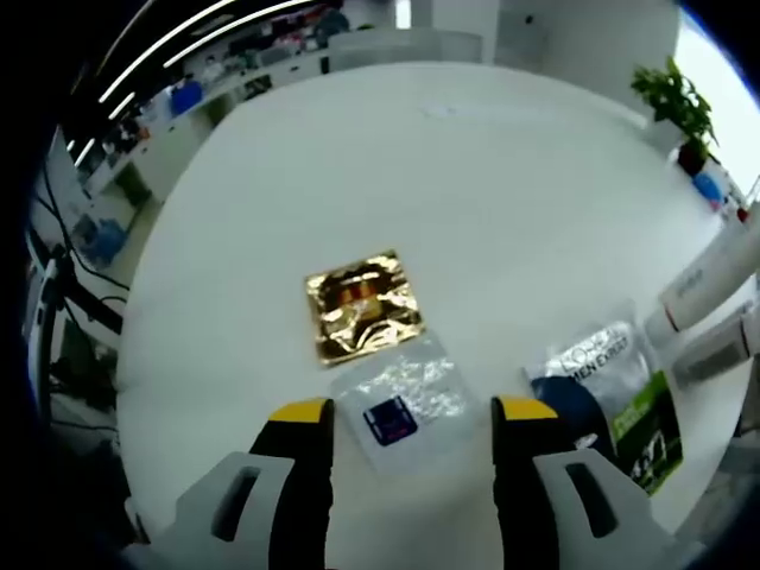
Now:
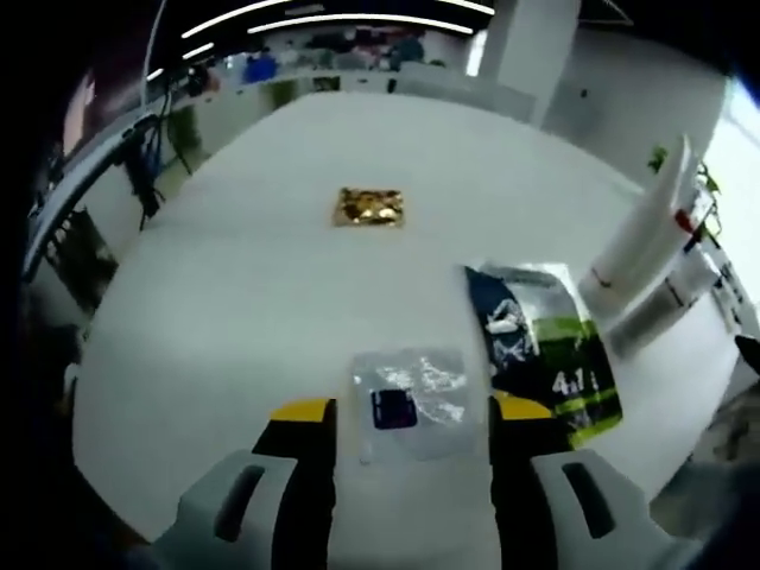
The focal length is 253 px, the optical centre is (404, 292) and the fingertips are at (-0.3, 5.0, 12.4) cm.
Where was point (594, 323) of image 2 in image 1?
[662, 372]
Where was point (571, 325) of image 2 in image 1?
[646, 394]
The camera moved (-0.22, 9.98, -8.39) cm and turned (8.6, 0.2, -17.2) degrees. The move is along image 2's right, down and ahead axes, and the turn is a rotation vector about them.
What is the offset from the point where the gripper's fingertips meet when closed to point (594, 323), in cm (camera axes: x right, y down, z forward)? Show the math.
In image 1: (662, 372)
Lens distortion: too large to triangulate
Depth by eye ≈ 17.3 cm
Right of the camera ≈ 16.5 cm
Down from the camera ≈ 2.7 cm
Offset = (right, down, depth) − fingertips = (16.5, 2.7, 17.3) − (-0.3, 5.0, 12.4) = (16.8, -2.3, 4.9) cm
Between the fingers? no
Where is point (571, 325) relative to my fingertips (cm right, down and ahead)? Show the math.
In image 1: (646, 394)
Lens distortion: too large to triangulate
Depth by eye ≈ 16.9 cm
Right of the camera ≈ 13.4 cm
Down from the camera ≈ 2.7 cm
Offset = (right, down, depth) − fingertips = (13.4, 2.7, 16.9) − (-0.3, 5.0, 12.4) = (13.7, -2.3, 4.5) cm
Between the fingers? no
